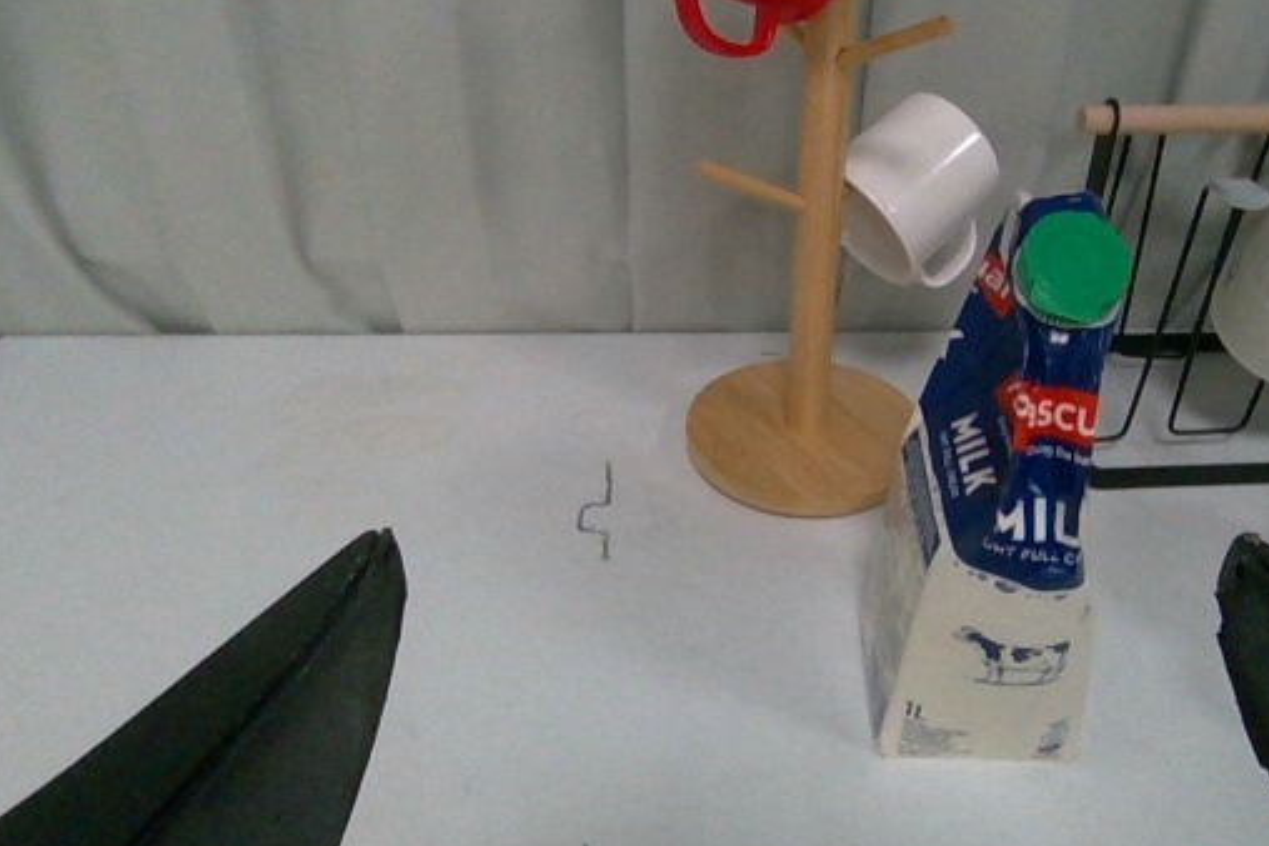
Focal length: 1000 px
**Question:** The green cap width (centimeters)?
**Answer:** 2.8 cm

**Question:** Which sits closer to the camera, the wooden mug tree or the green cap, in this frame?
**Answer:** the green cap

